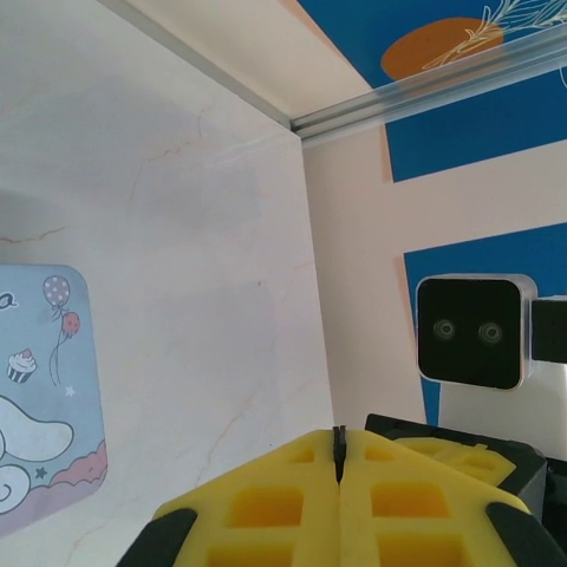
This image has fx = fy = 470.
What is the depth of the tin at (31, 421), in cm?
23.5
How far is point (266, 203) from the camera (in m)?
0.615
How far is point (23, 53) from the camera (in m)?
0.338
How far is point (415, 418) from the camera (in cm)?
69.0
